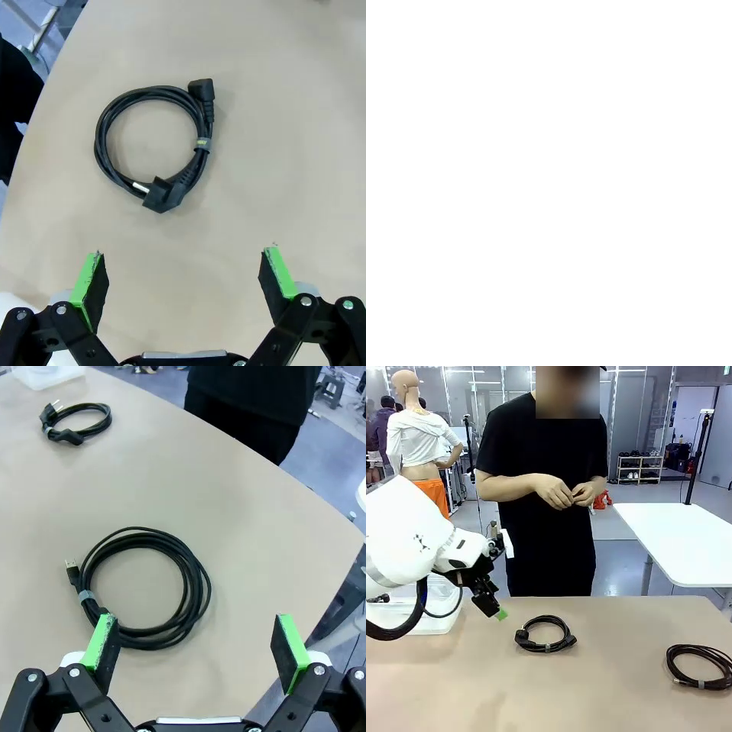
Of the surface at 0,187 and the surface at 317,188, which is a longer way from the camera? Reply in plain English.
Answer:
Of the surface at 0,187 and the surface at 317,188, the more remote from the camera is the surface at 0,187.
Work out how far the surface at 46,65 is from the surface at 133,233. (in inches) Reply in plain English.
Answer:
The surface at 46,65 and the surface at 133,233 sit about 65.3 inches from each other.
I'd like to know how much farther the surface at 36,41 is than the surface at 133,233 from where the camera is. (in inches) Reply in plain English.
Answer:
The front-to-back separation from the surface at 133,233 back to the surface at 36,41 is 45.5 inches.
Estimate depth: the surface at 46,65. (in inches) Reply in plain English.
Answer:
The distance between the lens and the surface at 46,65 is 59.6 inches.
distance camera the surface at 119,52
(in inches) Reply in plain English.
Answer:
Looking through the camera, the surface at 119,52 is about 14.6 inches away.
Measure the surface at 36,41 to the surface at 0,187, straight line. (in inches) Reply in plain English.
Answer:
Measured point to point, the surface at 36,41 and the surface at 0,187 are 38.6 inches apart.
